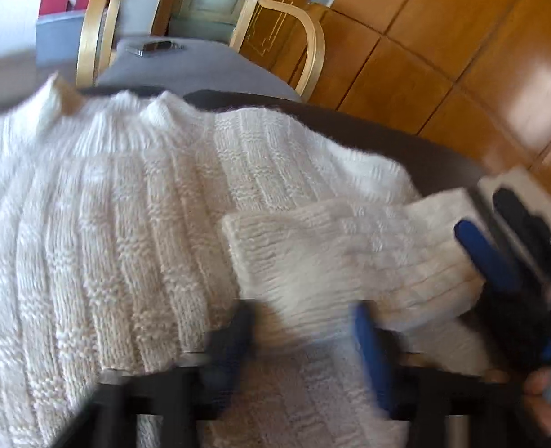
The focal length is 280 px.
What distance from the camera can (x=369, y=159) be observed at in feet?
0.840

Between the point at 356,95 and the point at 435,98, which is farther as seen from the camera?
the point at 356,95

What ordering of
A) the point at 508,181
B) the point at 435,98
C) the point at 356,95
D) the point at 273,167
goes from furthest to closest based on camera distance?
1. the point at 356,95
2. the point at 435,98
3. the point at 508,181
4. the point at 273,167

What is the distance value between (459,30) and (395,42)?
27.2cm

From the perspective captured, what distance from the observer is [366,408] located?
4.36 inches

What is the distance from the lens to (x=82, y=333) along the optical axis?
0.089 meters

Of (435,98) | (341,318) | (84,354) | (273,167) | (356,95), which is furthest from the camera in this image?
(356,95)

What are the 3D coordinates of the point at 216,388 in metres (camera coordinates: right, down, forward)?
(-0.018, 0.048, 0.070)

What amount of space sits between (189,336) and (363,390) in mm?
89

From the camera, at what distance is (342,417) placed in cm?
10.6

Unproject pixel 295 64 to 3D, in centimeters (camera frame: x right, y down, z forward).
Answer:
(9.1, -84.9, 130.4)

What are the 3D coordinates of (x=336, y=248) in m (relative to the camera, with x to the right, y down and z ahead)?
(0.036, 0.015, 0.162)

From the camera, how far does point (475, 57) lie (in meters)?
0.620

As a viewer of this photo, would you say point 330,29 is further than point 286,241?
Yes

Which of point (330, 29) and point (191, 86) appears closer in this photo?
point (191, 86)

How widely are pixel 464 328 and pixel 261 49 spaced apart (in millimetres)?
2232

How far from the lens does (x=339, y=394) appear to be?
11.3 cm

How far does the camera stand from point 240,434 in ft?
0.290

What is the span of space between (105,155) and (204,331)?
4.98 inches

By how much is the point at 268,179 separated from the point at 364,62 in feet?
3.527

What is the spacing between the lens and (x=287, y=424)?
0.320 feet

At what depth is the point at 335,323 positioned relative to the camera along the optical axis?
128 mm

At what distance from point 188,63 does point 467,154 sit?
2.873ft
